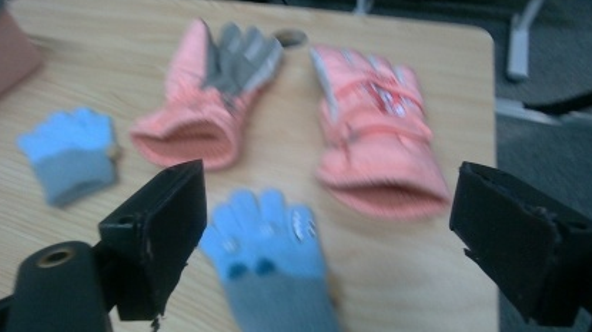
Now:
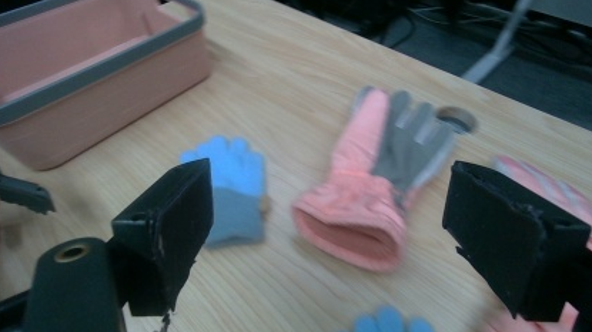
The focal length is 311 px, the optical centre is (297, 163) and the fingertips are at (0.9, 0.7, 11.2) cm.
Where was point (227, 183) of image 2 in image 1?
[71, 146]
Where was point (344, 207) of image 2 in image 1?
[173, 117]
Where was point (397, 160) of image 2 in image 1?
[223, 71]
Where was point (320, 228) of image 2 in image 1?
[161, 147]
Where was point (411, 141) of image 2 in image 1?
[240, 57]
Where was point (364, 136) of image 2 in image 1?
[190, 61]
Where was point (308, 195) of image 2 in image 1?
[142, 121]
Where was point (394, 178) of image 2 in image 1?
[222, 84]
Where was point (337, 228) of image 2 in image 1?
[174, 140]
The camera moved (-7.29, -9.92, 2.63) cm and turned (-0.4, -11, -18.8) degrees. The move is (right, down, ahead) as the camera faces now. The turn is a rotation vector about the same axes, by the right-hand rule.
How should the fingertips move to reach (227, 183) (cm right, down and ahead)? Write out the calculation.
Same point in image 1: (71, 146)
Lens distortion: small
Without the rotation = (71, 146) rotated by (0.4, 11, 18.8) degrees = (166, 90)
Disparity in y = 90 - 183 = -93 px
Pixels from centre = 90 - 163 = -73 px
Depth = (focal length * move down - pixels from centre * move ahead) / disparity = (311 * (-9.92) - (-73) * 2.63) / (-93) = (-3085.12 - (-191.99)) / (-93) = -2893.13 / (-93) = 31.1 cm
Right of the camera = (x - centre x) * depth / focal length = (227 - 297) * 31.1 / 311 = -7.0 cm
Down from the camera = (y - centre y) * depth / focal length = (183 - 163) * 31.1 / 311 = 2.0 cm
From the fingertips = (right, down, depth) - fingertips = (-7.0, 2.0, 31.1) - (0.9, 0.7, 11.2) = (-7.9, 1.3, 19.9) cm
Between the fingers? no
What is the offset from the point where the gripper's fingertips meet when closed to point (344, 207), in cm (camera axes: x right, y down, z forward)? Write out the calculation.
Same point in image 1: (173, 117)
Lens distortion: small
Without the rotation = (173, 117) rotated by (0.4, 11, 18.8) degrees = (257, 91)
Disparity in y = 91 - 207 = -116 px
Pixels from centre = 91 - 163 = -72 px
Depth = (focal length * move down - pixels from centre * move ahead) / disparity = (311 * (-9.92) - (-72) * 2.63) / (-116) = (-3085.12 - (-189.36)) / (-116) = -2895.76 / (-116) = 25.0 cm
Right of the camera = (x - centre x) * depth / focal length = (344 - 297) * 25.0 / 311 = 3.8 cm
Down from the camera = (y - centre y) * depth / focal length = (207 - 163) * 25.0 / 311 = 3.5 cm
From the fingertips = (right, down, depth) - fingertips = (3.8, 3.5, 25.0) - (0.9, 0.7, 11.2) = (2.9, 2.8, 13.8) cm
Between the fingers? no
